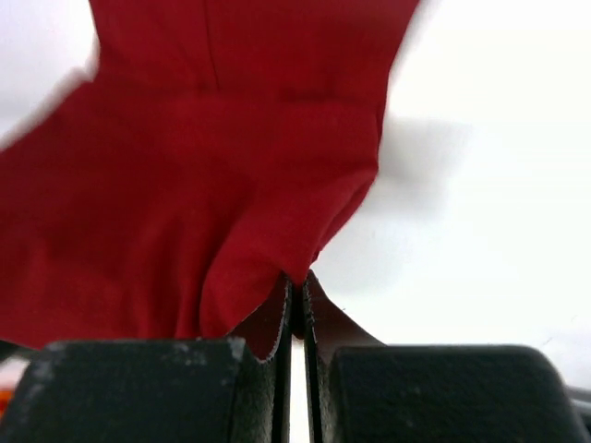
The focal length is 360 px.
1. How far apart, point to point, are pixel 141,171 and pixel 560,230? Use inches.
about 11.8 inches
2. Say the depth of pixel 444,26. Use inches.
about 8.9 inches
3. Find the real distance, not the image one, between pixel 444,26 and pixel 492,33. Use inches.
about 1.1 inches
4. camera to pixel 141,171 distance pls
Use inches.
about 10.4 inches
